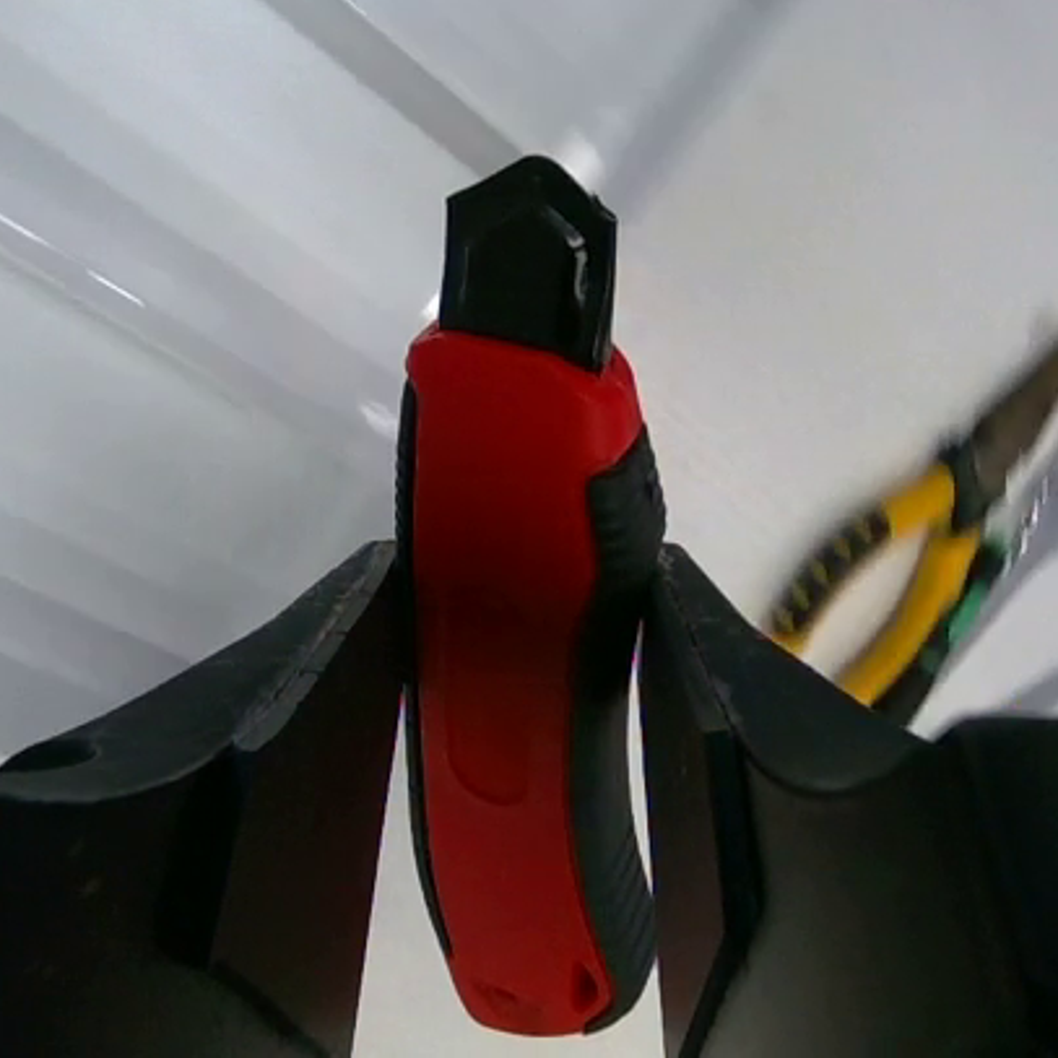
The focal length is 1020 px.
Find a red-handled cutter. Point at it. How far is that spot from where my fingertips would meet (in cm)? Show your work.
Where the fingertips would meet: at (516, 566), depth: about 14.9 cm
Red-handled cutter: at (526, 471), depth: about 11.7 cm
Ahead = object depth - fingertip depth = 11.7 - 14.9 = -3.2 cm
Right of the fingertips: about 0.2 cm
Down from the fingertips: about -1.5 cm
Straight-line distance = sqrt(ahead^2 + right^2 + down^2) = sqrt((-3.2)^2 + 0.2^2 + (-1.5)^2) = 3.5 cm
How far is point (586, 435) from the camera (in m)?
0.113
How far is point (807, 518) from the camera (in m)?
0.325
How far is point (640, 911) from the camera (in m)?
0.154
